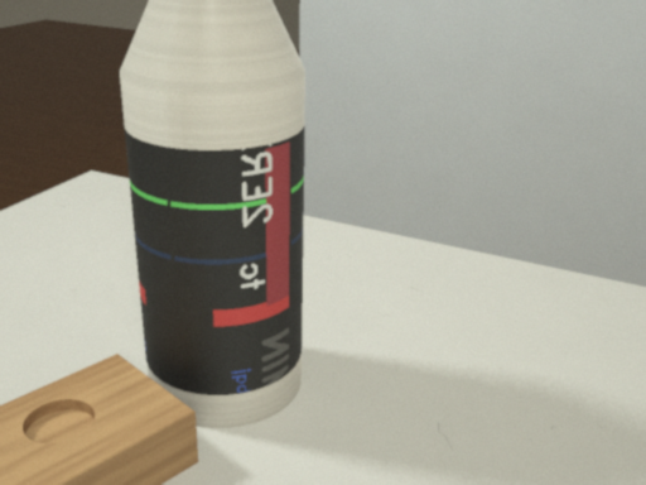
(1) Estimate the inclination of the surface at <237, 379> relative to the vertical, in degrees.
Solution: approx. 0°
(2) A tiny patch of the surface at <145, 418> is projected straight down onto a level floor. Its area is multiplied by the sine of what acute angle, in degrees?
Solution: approx. 90°
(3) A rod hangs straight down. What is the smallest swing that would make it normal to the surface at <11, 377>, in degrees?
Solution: approx. 0°
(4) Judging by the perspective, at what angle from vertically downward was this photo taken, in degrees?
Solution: approx. 65°
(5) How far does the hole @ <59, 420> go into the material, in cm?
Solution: approx. 0.4 cm
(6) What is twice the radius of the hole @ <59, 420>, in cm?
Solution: approx. 2.3 cm
